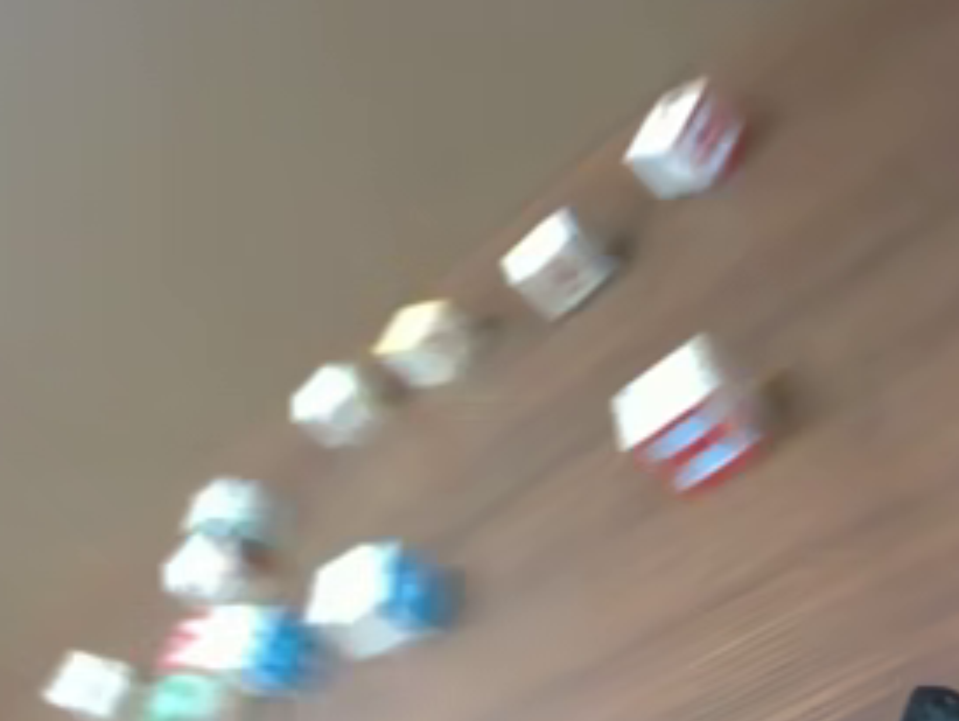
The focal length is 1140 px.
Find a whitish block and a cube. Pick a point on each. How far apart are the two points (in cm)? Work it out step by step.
Whitish block: at (428, 344), depth ≈ 55.8 cm
Cube: at (379, 603), depth ≈ 43.1 cm
Difference in the image plane ≈ 10.0 cm
Depth difference = 55.8 − 43.1 = 12.7 cm
Total distance = √(difference in the image plane² + depth difference²) = √(10.0² + 12.7²) = 16.2 cm
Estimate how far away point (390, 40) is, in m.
0.590
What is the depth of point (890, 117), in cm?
41.5
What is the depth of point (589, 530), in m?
0.398
